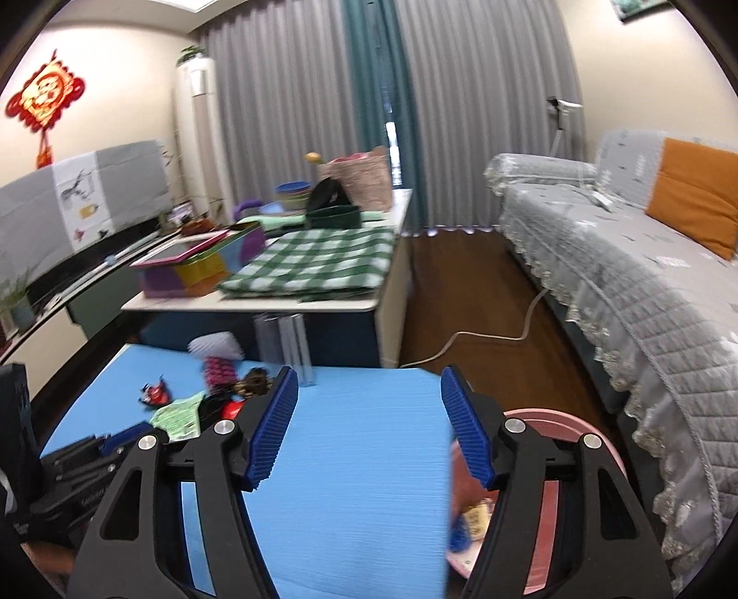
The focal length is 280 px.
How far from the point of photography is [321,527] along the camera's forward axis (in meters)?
0.197

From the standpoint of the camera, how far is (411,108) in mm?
1662

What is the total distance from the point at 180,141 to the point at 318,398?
227.0 centimetres

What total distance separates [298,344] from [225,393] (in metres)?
0.127

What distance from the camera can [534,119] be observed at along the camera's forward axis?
1510 millimetres

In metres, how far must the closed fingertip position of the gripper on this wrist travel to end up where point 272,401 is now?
0.051

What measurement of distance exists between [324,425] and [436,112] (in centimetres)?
210.2

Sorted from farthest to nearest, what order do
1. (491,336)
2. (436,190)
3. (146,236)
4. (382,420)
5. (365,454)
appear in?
(436,190), (146,236), (491,336), (382,420), (365,454)

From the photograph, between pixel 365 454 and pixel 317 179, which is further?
pixel 317 179

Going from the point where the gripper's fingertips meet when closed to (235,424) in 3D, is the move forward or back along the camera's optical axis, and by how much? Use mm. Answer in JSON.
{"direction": "back", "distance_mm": 52}

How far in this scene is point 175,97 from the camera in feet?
4.506

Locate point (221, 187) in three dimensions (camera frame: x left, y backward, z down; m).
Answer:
(1.103, -1.796, -0.865)

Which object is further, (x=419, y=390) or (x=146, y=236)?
(x=146, y=236)

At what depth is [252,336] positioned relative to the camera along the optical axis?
1.321 ft

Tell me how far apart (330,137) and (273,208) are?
1.345 meters

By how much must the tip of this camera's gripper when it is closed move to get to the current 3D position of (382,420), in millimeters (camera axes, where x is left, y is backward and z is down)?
(-15, -181, 101)

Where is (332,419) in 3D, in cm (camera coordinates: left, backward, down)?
(4.3, -31.9, 14.0)

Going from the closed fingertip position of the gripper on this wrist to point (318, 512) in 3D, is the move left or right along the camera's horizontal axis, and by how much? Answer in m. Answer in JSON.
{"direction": "left", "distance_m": 0.049}

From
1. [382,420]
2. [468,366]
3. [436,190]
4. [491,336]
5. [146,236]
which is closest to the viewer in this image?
[382,420]

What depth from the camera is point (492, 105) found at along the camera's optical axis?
1541 mm

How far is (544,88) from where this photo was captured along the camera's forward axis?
134.6 centimetres

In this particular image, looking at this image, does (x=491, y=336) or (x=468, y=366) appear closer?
(x=468, y=366)

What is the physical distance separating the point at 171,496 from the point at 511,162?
68.21 inches

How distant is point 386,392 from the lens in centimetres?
34.8

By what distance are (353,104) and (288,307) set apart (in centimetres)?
198.6

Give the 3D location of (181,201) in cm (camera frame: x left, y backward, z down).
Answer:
(137.0, -165.5, -74.4)

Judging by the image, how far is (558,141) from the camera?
1429mm
